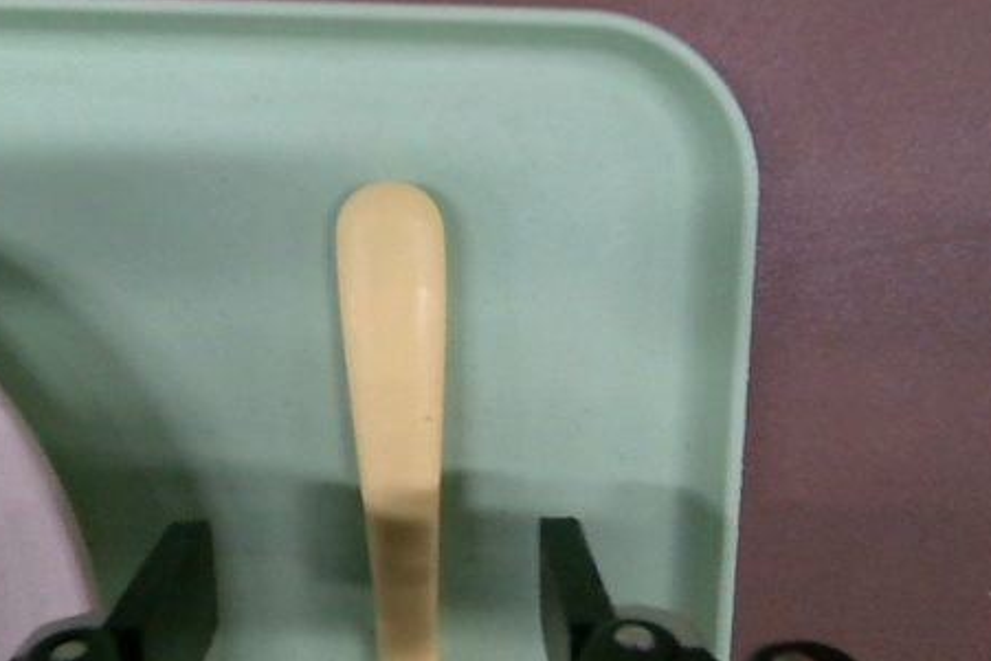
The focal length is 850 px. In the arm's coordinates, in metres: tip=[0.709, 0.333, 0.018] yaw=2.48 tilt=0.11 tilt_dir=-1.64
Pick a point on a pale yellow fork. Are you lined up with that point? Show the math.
Pale yellow fork: pixel (394, 398)
Going straight down, the gripper lands at: (378, 546)
Gap right in the image ≈ 0.004 m
Gap up in the image ≈ 0.029 m
Image right, in the arm's axes = (cos(yaw), sin(yaw)) = (cos(2.48), sin(2.48)) = (-0.789, 0.614)
Image up, in the arm's axes = (-sin(yaw), cos(yaw)) = (-0.614, -0.789)
Move = gap right × image right + gap up × image up = 0.004 × (-0.789, 0.614) + 0.029 × (-0.614, -0.789) = (-0.021, -0.020) m
Goal = tip + move = (0.709, 0.333) + (-0.021, -0.020) = (0.688, 0.313) m
Length of the move = √((-0.021)² + (-0.020)²) = 0.029 m
Lined up (within 0.02 m)? 0.029 ≥ 0.02, so no
